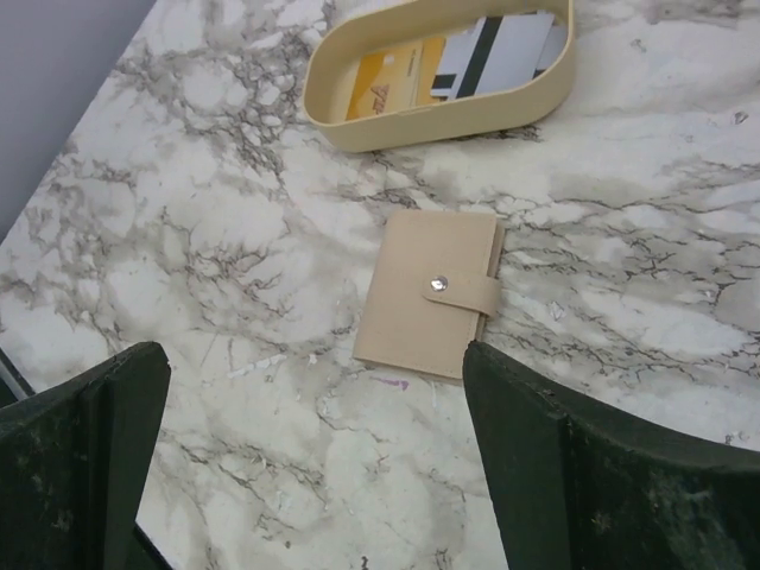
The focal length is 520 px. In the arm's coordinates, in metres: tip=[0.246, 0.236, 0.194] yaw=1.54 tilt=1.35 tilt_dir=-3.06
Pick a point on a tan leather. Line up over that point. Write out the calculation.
Tan leather: pixel (420, 323)
Where the gripper would land: (469, 442)
Offset right in the image ~ -0.018 m
Offset up in the image ~ 0.069 m
Image right, in the arm's axes = (cos(yaw), sin(yaw)) = (cos(1.54), sin(1.54)) = (0.031, 1.000)
Image up, in the arm's axes = (-sin(yaw), cos(yaw)) = (-1.000, 0.031)
Move = offset right * image right + offset up * image up = -0.018 * (0.031, 1.000) + 0.069 * (-1.000, 0.031) = (-0.070, -0.016) m
Goal = tip + move = (0.246, 0.236) + (-0.070, -0.016) = (0.176, 0.220) m
Distance to move = sqrt((-0.070)**2 + (-0.016)**2) = 0.072 m
Already lined up (within 0.02 m)? 0.072 >= 0.02, so no
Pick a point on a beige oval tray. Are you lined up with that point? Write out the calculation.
Beige oval tray: pixel (325, 88)
Where the gripper would land: (469, 442)
Offset right in the image ~ -0.071 m
Offset up in the image ~ 0.274 m
Image right, in the arm's axes = (cos(yaw), sin(yaw)) = (cos(1.54), sin(1.54)) = (0.031, 1.000)
Image up, in the arm's axes = (-sin(yaw), cos(yaw)) = (-1.000, 0.031)
Move = offset right * image right + offset up * image up = -0.071 * (0.031, 1.000) + 0.274 * (-1.000, 0.031) = (-0.276, -0.063) m
Goal = tip + move = (0.246, 0.236) + (-0.276, -0.063) = (-0.030, 0.173) m
Distance to move = sqrt((-0.276)**2 + (-0.063)**2) = 0.283 m
Lined up (within 0.02 m)? 0.283 >= 0.02, so no
